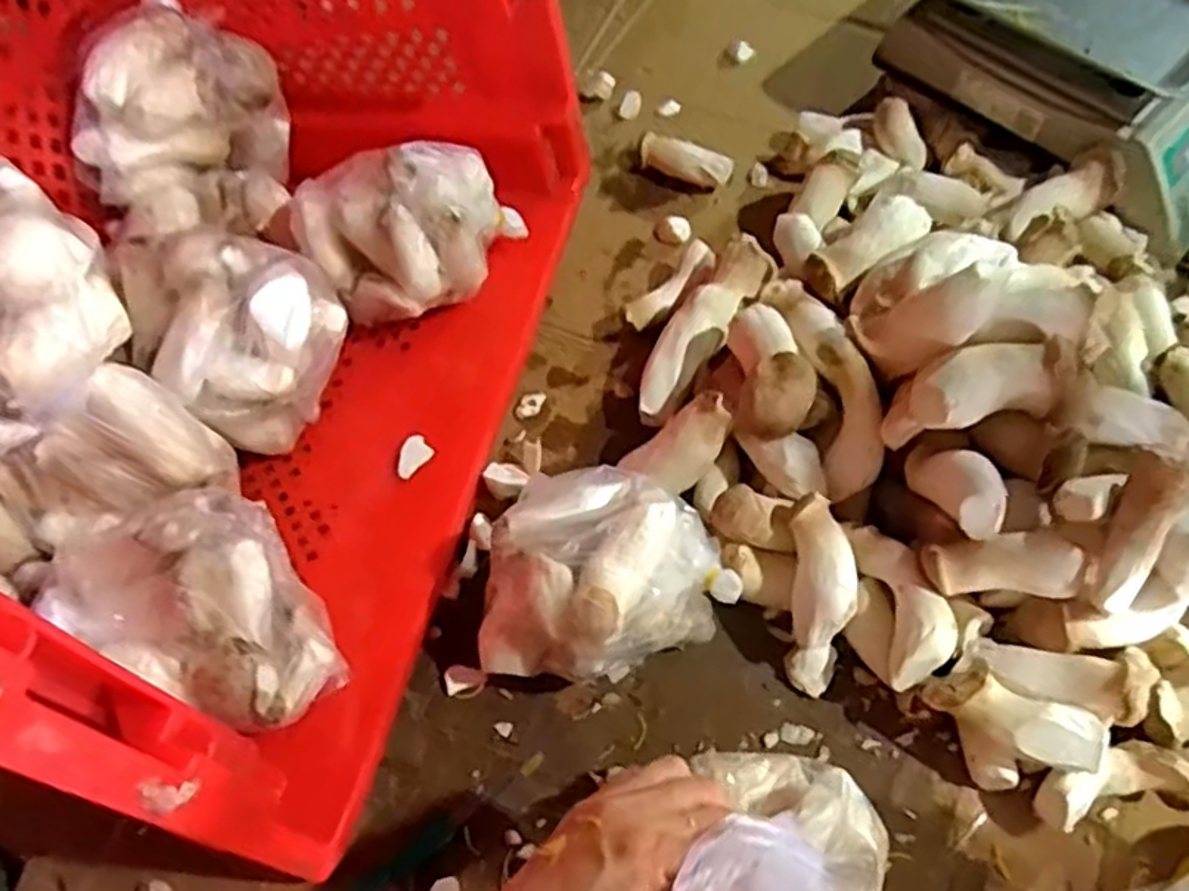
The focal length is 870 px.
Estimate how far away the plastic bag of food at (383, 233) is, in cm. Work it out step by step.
Edge pixels: (337, 293), (479, 152)
Real size ≈ 14.9 cm
Size in pixels = √((479 - 337)² + (293 - 152)²) = 200 px
Distance = focal length × real size / size in pixels = 870 × 14.9 / 200 = 64.8 cm
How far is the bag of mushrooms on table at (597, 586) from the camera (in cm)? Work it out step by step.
Edge pixels: (488, 569), (719, 569)
Real size ≈ 14.2 cm
Size in pixels = 719 - 488 = 231 px
Distance = focal length × real size / size in pixels = 870 × 14.2 / 231 = 53.5 cm
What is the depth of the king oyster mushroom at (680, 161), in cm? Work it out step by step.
Edge pixels: (638, 145), (730, 178)
Real size ≈ 8.6 cm
Size in pixels = √((730 - 638)² + (178 - 145)²) = 98 px
Distance = focal length × real size / size in pixels = 870 × 8.6 / 98 = 76.3 cm
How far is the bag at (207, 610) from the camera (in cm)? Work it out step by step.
Edge pixels: (70, 537), (341, 686)
Real size ≈ 17.9 cm
Size in pixels = √((341 - 70)² + (686 - 537)²) = 309 px
Distance = focal length × real size / size in pixels = 870 × 17.9 / 309 = 50.4 cm
